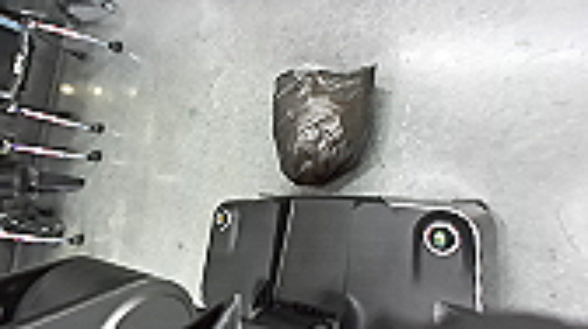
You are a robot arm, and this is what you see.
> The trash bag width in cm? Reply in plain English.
Looks like 26.1 cm.
